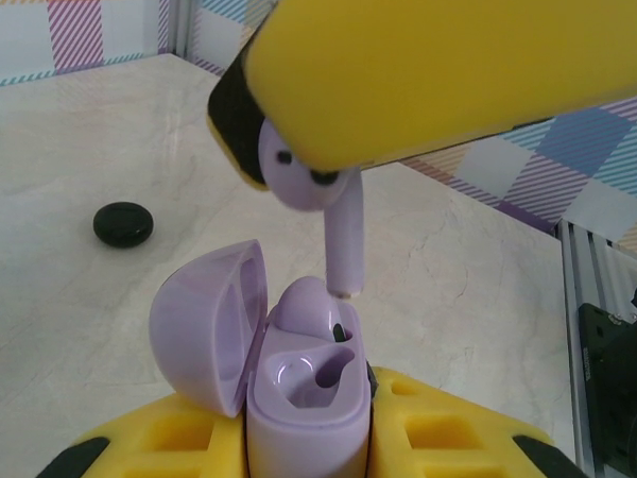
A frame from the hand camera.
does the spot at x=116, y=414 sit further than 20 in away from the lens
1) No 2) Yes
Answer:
1) No
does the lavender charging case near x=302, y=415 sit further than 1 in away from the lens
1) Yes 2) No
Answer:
1) Yes
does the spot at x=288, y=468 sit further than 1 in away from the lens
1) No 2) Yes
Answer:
2) Yes
